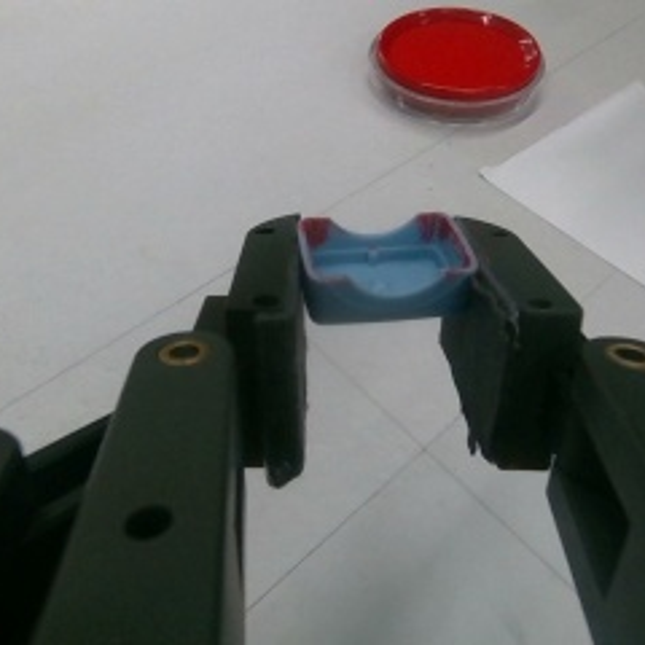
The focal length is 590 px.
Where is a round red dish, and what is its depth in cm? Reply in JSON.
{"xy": [455, 55], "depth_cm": 26.8}
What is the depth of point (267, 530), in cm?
15.2
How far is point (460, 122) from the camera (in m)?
0.257
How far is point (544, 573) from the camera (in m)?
0.146
